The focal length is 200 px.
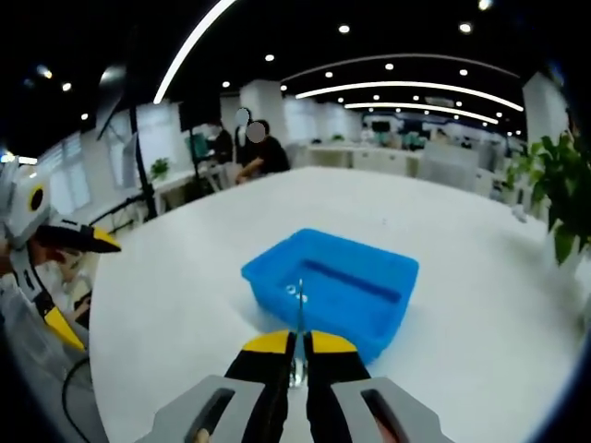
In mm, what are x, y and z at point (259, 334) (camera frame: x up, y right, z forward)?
(-111, -44, 195)

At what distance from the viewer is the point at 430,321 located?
17.5cm

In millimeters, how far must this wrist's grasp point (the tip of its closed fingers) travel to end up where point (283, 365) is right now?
59

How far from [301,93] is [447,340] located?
5.267m

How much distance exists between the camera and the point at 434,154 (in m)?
0.963

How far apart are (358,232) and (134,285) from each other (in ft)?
1.514

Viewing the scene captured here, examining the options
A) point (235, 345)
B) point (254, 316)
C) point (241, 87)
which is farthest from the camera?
point (241, 87)

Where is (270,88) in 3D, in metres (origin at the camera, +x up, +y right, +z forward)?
(2.884, -0.554, 3.012)

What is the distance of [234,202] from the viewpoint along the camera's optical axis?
2.044ft

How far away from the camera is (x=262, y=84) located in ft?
9.513

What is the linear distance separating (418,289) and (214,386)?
26.3 centimetres

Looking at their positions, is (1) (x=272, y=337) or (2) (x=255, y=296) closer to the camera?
(1) (x=272, y=337)

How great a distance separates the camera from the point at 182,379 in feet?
0.442

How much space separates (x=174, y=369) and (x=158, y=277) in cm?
20.8

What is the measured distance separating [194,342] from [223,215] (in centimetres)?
40.4

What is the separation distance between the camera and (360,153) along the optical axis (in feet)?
7.281

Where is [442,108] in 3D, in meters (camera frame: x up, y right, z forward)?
(2.804, 3.194, 2.726)

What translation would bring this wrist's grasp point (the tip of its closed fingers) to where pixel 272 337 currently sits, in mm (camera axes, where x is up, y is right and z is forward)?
(8, -17, -34)

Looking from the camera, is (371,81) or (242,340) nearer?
(242,340)

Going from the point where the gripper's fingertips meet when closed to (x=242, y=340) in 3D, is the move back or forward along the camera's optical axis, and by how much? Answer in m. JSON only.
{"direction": "forward", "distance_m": 0.063}

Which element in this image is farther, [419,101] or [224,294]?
[419,101]

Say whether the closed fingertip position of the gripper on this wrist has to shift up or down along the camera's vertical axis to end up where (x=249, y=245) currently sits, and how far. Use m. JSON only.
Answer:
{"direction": "up", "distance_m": 0.041}

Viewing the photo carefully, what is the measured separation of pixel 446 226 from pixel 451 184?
0.857 metres

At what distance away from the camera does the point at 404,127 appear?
3.360 metres

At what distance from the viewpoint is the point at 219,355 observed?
6.62 inches

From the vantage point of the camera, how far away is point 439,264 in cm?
25.8

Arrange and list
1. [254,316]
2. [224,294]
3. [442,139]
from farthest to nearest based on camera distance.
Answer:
[442,139] → [224,294] → [254,316]
